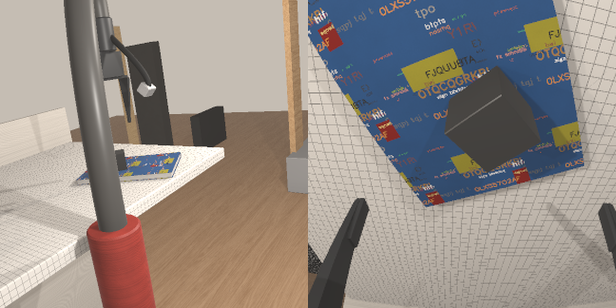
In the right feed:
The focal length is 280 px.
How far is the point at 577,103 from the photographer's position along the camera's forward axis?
0.707 feet

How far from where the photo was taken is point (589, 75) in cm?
19.8

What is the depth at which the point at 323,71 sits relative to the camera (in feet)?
0.667

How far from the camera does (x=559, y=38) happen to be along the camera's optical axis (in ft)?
0.553

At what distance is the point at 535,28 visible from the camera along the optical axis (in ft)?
0.542

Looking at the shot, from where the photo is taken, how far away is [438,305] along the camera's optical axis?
524 mm

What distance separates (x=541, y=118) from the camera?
211mm

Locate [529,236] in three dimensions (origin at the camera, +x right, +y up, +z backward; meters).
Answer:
(0.085, -0.105, -0.342)

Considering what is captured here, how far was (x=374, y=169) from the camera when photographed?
0.271 metres

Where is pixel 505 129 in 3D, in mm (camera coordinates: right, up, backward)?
(26, 15, -167)

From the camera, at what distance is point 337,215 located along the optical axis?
1.076 ft

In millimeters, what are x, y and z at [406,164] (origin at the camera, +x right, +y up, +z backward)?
(-50, -9, -247)
